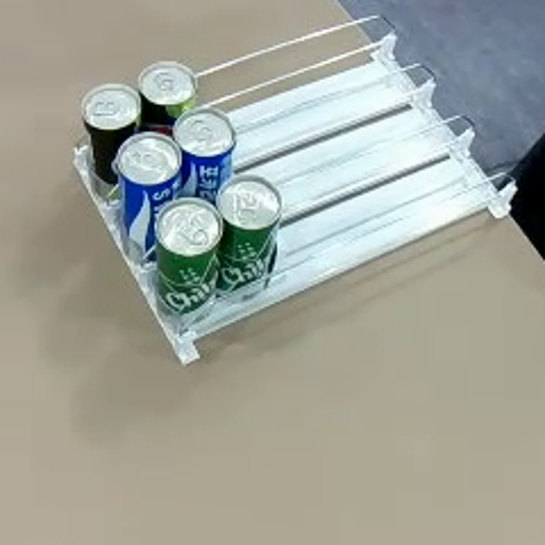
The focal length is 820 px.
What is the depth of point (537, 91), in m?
2.08
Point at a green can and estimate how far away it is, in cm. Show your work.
Position in the image: (187, 230)
Edges: (158, 255), (217, 257)
Apparent size = sqrt((217 - 158)^2 + (257 - 255)^2) = 59 px
Physical size: about 4.6 cm
Depth = focal length * physical size / apparent size = 820 * 4.6 / 59 = 63.9 cm
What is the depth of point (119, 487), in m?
0.67
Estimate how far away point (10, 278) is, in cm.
73.7
